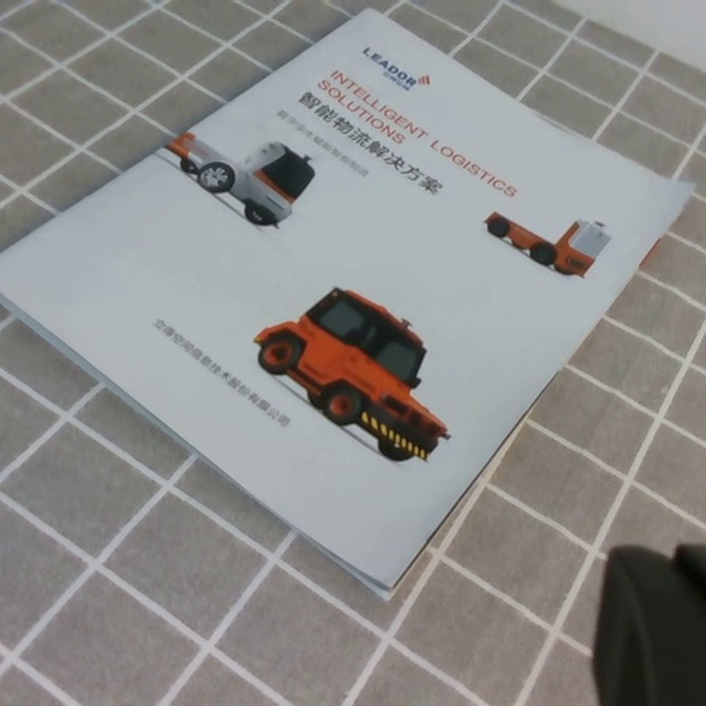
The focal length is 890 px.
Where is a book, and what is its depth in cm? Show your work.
Location: (344, 281)
Edges: (193, 128), (540, 394)
Apparent size = √((540 − 193)² + (394 − 128)²) = 437 px
Physical size ≈ 21.5 cm
Depth = focal length × physical size / apparent size = 890 × 21.5 / 437 = 43.8 cm
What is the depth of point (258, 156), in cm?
44.9
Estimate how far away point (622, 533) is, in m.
0.363
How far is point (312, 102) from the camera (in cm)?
48.1
